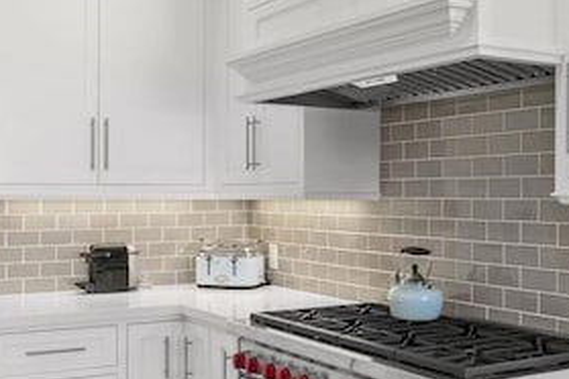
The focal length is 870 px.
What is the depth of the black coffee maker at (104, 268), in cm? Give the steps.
Opposite edges: (77, 285), (131, 285)
Actual size ~ 23.4 cm
Size in pixels = 131 - 77 = 54 px
Depth = focal length * actual size / size in pixels = 870 * 23.4 / 54 = 377.0 cm
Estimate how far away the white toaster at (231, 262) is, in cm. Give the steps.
Opposite edges: (194, 266), (268, 264)
Actual size ~ 33.6 cm
Size in pixels = sqrt((268 - 194)**2 + (266 - 264)**2) = 74 px
Depth = focal length * actual size / size in pixels = 870 * 33.6 / 74 = 395.0 cm
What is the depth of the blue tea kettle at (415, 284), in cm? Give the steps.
Opposite edges: (415, 245), (415, 322)
Actual size ~ 24.5 cm
Size in pixels = 322 - 245 = 77 px
Depth = focal length * actual size / size in pixels = 870 * 24.5 / 77 = 276.8 cm
